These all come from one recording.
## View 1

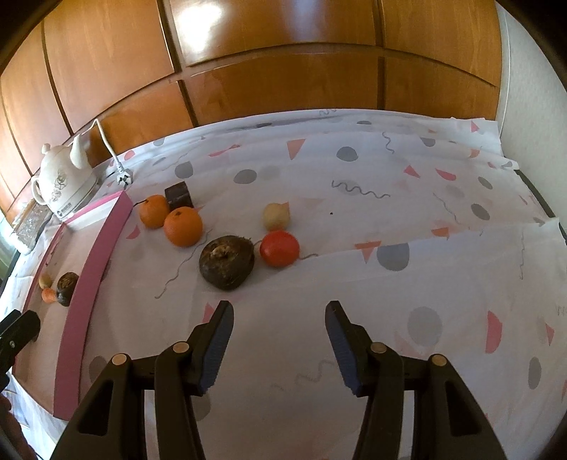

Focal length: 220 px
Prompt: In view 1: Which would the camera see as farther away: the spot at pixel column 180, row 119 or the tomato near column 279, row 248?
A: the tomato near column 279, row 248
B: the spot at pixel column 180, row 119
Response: B

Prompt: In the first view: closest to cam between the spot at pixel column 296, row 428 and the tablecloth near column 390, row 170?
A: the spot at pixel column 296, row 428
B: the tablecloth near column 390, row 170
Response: A

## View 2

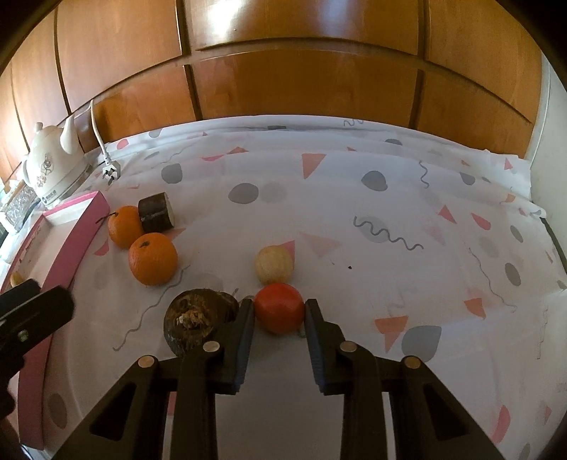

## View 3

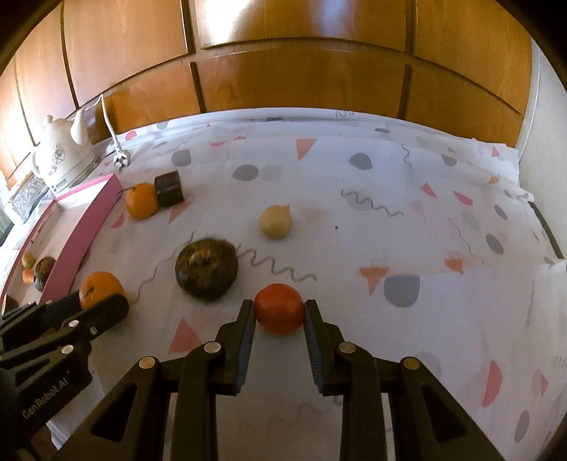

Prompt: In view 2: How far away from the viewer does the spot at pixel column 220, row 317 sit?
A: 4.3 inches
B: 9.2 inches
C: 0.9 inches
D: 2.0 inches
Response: A

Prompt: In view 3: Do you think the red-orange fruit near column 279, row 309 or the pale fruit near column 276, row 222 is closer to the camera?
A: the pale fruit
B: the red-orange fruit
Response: B

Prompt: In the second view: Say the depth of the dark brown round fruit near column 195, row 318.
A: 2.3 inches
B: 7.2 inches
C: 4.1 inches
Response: C

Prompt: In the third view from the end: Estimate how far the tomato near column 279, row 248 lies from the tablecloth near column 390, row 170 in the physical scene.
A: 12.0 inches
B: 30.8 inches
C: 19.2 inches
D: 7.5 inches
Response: D

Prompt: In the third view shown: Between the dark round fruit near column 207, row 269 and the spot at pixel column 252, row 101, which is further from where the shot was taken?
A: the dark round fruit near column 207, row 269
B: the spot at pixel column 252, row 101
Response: B

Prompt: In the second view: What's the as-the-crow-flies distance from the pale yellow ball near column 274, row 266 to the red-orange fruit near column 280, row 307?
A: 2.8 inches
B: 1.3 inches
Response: B

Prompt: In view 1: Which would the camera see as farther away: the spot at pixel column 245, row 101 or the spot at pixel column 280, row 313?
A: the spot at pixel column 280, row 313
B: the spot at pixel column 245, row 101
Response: B

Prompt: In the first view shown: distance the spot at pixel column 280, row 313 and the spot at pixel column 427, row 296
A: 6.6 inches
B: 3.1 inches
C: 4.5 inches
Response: C

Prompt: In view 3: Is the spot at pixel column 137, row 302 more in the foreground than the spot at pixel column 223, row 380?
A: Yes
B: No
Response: B

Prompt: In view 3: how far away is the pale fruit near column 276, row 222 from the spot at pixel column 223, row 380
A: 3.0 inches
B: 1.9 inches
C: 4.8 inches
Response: C

